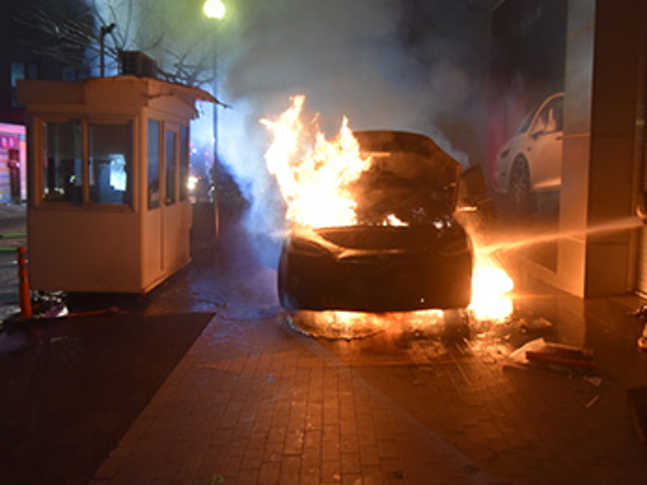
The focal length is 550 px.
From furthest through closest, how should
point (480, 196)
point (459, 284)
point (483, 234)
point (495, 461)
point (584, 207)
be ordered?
point (483, 234), point (480, 196), point (584, 207), point (459, 284), point (495, 461)

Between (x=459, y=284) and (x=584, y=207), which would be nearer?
(x=459, y=284)

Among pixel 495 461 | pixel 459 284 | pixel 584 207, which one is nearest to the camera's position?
pixel 495 461

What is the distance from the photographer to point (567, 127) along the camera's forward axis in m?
7.16

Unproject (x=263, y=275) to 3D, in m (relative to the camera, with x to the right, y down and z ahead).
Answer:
(-0.88, 0.48, 8.47)

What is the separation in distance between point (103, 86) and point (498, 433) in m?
5.57

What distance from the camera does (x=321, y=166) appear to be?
7.50m

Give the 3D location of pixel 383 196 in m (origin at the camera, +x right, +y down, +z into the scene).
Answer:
(0.69, -0.53, 6.15)

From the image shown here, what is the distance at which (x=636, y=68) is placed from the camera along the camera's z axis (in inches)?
255

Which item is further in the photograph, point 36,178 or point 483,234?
point 483,234

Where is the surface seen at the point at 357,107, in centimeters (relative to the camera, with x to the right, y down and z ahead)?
(83, -324, 1283)

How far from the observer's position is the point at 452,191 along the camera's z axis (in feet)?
20.5

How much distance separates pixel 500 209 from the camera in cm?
1120

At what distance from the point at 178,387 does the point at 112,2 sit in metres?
15.3

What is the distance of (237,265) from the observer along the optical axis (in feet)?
30.1

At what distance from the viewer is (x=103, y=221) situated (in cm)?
678

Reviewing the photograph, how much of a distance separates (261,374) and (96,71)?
24.7m

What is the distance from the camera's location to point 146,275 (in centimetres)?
696

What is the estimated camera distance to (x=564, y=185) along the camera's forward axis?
7314 mm

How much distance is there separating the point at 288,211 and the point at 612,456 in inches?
163

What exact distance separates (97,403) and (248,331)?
177 centimetres

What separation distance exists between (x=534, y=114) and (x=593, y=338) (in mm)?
5192

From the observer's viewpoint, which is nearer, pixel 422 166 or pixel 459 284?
pixel 459 284
